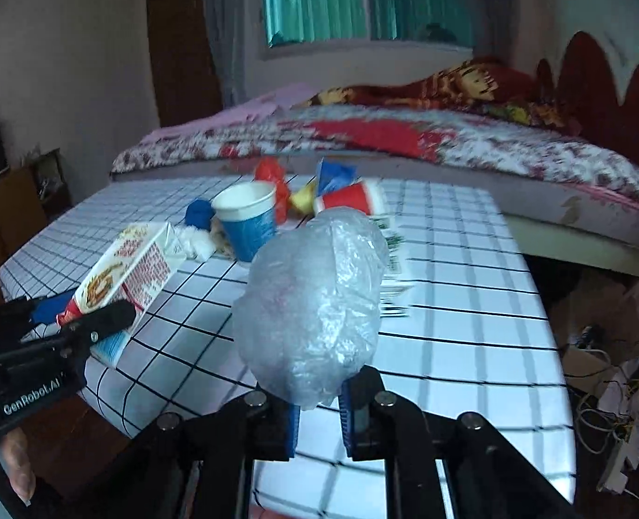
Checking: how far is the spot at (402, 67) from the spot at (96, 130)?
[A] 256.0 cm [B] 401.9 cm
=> A
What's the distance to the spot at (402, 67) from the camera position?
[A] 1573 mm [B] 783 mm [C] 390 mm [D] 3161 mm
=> A
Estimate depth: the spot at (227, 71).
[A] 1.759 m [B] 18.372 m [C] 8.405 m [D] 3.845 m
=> A
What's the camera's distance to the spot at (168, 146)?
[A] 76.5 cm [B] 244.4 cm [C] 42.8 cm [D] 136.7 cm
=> A
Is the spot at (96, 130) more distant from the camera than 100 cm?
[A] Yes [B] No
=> A
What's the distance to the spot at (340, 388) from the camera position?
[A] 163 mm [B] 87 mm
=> B
